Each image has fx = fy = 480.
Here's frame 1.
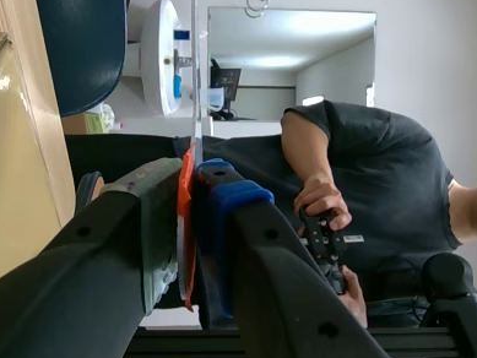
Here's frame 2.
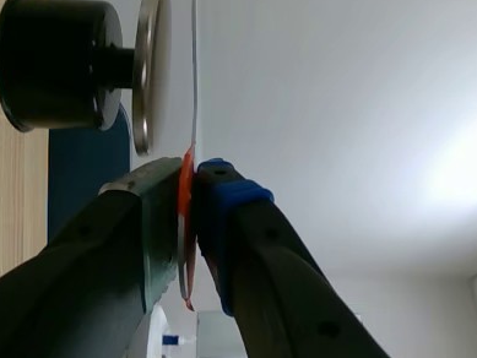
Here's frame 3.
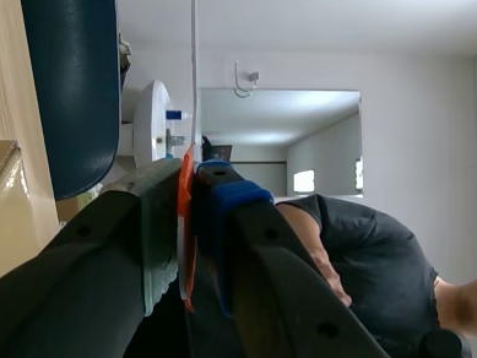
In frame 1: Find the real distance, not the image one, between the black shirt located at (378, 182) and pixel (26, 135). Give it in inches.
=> 37.3 inches
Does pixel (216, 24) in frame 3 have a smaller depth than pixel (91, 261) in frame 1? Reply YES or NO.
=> NO
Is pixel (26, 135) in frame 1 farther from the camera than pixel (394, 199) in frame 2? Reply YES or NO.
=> NO
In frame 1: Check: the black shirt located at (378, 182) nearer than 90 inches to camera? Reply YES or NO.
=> YES
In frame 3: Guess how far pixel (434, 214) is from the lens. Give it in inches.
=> 104.4 inches
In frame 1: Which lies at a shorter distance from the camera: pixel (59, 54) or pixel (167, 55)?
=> pixel (59, 54)
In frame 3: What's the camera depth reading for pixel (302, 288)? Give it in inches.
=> 3.0 inches
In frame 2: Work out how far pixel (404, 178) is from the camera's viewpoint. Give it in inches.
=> 73.1 inches
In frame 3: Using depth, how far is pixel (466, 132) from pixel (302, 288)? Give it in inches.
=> 115.3 inches
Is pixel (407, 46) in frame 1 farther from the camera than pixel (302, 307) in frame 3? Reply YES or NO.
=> YES
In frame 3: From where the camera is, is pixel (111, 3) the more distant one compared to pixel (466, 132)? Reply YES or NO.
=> NO
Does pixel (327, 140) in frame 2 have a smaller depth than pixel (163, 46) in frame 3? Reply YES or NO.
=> YES
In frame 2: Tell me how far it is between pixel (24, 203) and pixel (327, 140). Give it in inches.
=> 51.2 inches
